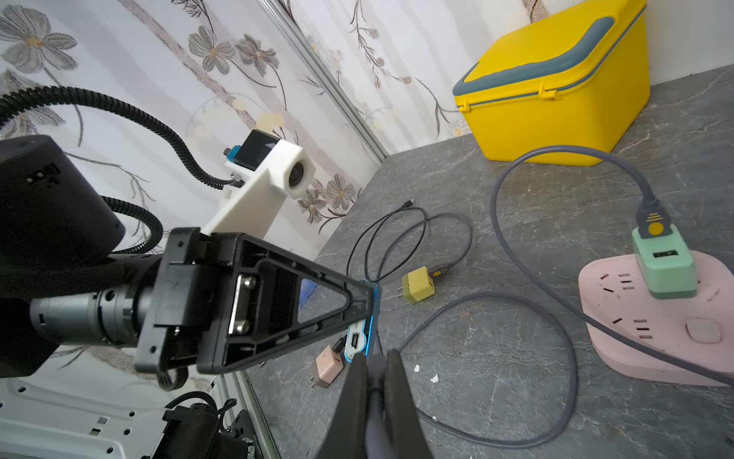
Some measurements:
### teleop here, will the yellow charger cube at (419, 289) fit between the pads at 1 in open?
no

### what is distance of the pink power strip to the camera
approximately 8 in

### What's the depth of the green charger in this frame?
approximately 7 in

